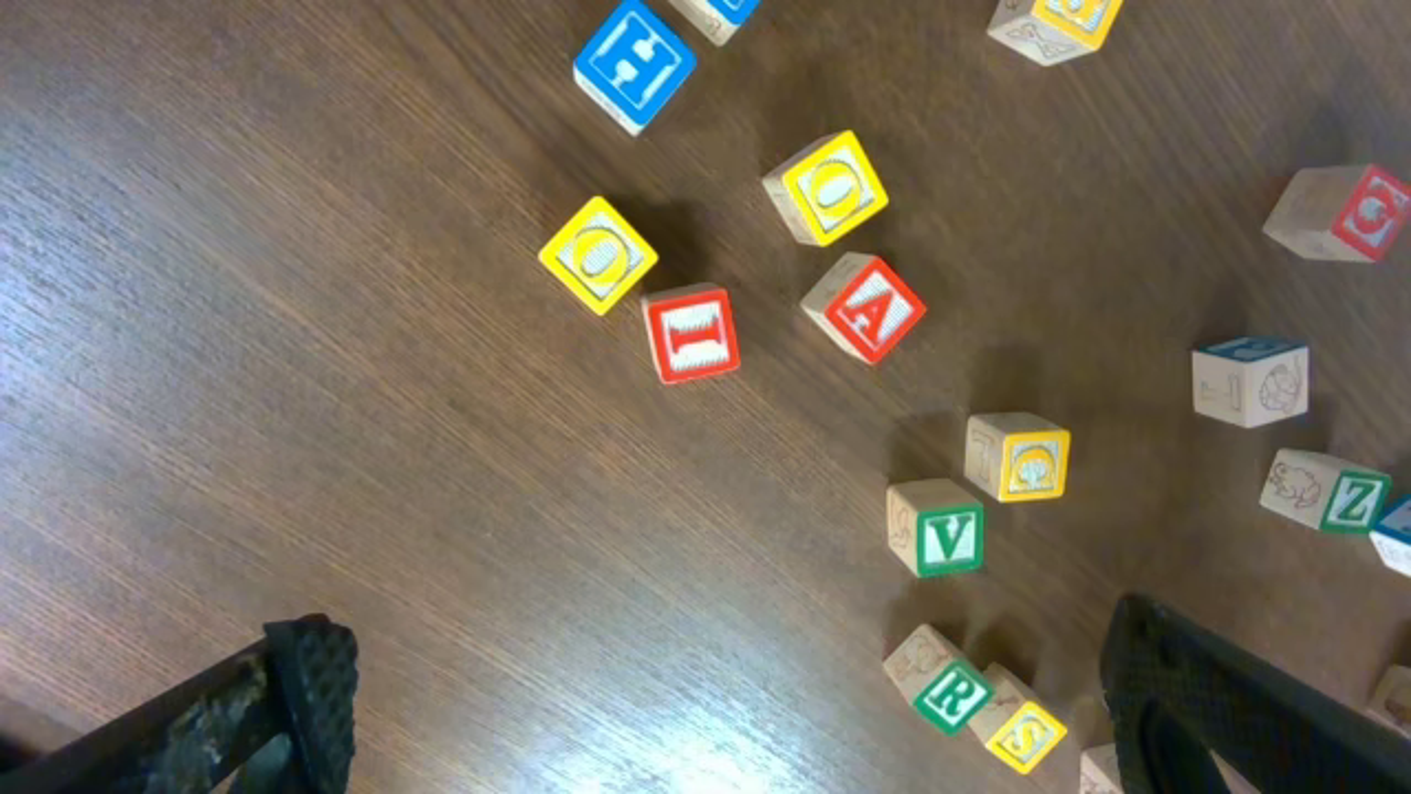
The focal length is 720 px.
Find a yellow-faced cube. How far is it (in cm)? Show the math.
Position in the image: (600, 256)
Endpoints: (567, 224), (629, 286)
Span in pixels = sqrt((629 - 567)^2 + (286 - 224)^2) = 88 px
Physical span ≈ 3.0 cm
Distance from the camera = focal length * physical span / span in pixels = 720 * 3.0 / 88 = 24.5 cm
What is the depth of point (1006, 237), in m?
0.303
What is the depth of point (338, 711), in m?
0.087
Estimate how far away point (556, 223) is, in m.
0.273
